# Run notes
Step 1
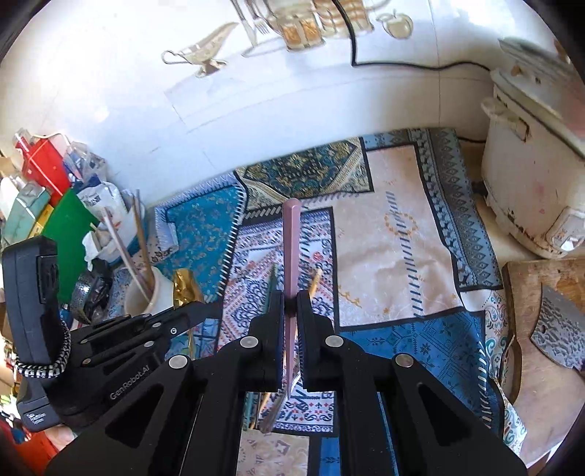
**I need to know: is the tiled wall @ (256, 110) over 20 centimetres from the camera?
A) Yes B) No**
A

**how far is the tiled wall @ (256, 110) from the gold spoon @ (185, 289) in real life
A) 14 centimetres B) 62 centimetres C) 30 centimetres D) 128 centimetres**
C

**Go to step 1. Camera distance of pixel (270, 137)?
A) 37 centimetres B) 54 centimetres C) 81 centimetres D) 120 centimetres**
A

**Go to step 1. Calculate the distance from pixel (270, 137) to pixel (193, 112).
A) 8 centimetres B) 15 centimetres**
B

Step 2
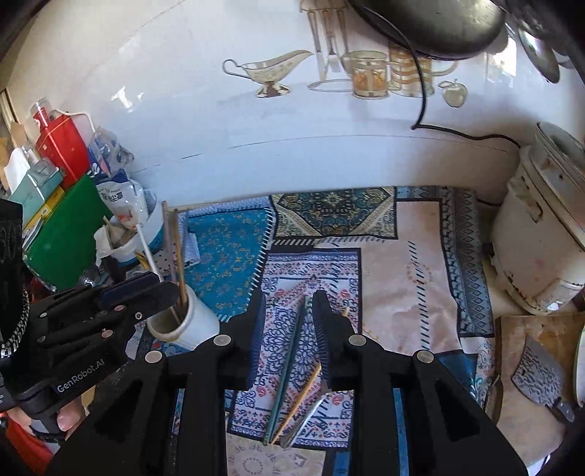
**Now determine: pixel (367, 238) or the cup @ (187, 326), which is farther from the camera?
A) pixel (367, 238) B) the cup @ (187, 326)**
A

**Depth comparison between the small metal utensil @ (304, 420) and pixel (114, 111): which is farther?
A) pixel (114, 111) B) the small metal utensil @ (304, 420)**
A

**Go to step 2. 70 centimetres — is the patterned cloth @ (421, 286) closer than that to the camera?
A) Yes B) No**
A

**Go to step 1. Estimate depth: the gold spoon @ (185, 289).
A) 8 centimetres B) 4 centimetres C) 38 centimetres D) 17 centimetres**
D

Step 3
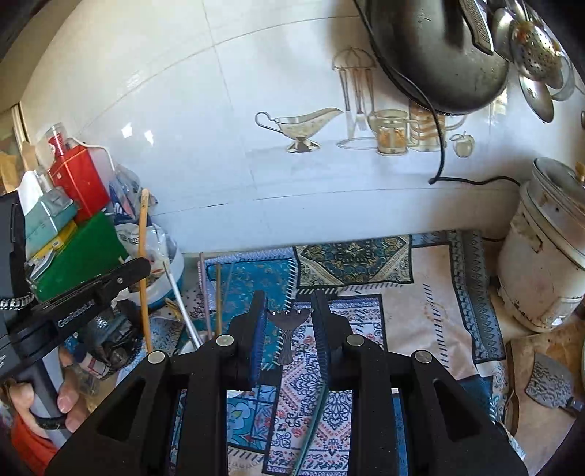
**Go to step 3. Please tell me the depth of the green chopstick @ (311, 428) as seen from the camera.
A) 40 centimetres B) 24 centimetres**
B

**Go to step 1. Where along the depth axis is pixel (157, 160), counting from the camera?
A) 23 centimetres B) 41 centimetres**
B

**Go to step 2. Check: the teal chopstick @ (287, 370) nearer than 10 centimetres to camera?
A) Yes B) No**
B

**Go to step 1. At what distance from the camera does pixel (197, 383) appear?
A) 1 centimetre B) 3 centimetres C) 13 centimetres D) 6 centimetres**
D

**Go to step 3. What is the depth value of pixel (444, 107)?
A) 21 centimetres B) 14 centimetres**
A

